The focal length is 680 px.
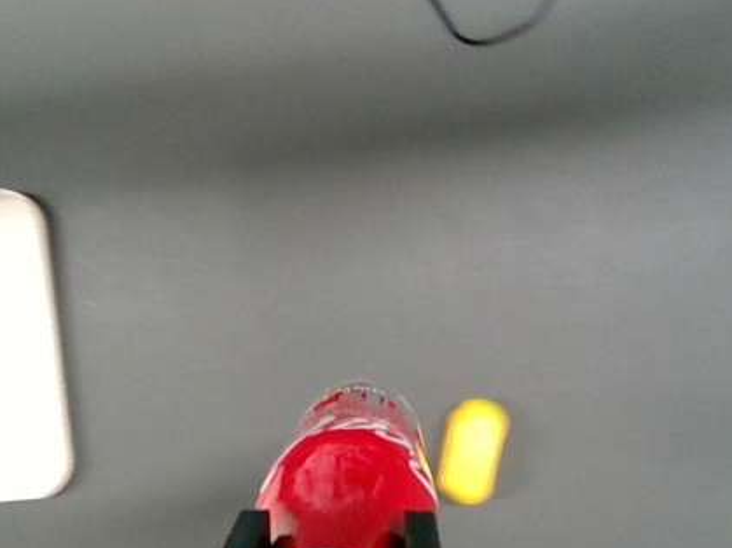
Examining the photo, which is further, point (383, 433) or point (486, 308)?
point (486, 308)

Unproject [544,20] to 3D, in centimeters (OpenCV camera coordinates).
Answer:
(14.5, -20.6, 56.0)

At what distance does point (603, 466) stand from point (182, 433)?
0.352 meters

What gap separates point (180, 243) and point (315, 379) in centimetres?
16.1

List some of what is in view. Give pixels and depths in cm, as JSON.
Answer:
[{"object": "bottle", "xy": [336, 508], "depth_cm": 14.1}]

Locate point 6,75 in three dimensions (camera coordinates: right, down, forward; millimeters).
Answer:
(-309, -170, 588)

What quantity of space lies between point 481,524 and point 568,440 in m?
0.100

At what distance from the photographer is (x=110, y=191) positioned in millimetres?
577

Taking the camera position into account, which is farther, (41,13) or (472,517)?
(41,13)

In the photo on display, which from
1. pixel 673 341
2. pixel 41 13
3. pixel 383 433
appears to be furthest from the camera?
pixel 41 13

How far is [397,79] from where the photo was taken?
56.5 centimetres

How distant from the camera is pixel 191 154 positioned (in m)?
0.574

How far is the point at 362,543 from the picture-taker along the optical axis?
0.131 metres

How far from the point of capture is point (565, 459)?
0.543 meters

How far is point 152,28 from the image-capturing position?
0.581 meters

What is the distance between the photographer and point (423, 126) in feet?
1.845

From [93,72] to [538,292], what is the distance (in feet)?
1.372

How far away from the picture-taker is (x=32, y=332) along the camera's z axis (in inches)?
22.66
